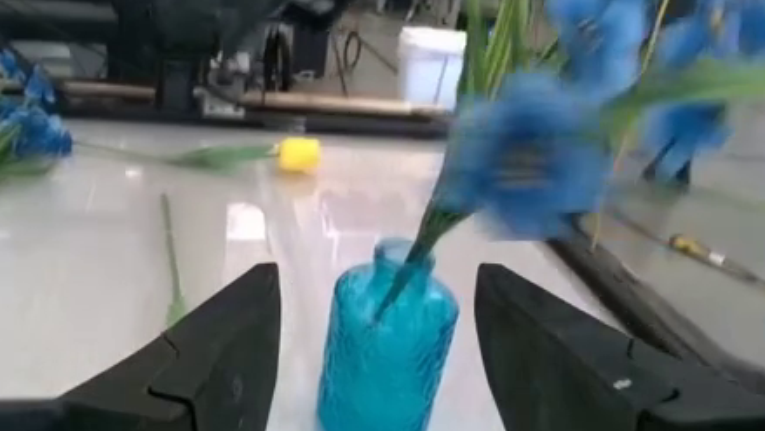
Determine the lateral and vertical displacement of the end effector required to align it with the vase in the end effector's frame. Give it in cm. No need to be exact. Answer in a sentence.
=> In the plane normal to the approach direction, the tool must move to align with the vase by 2 centimeters to the right and 11 centimeters down.
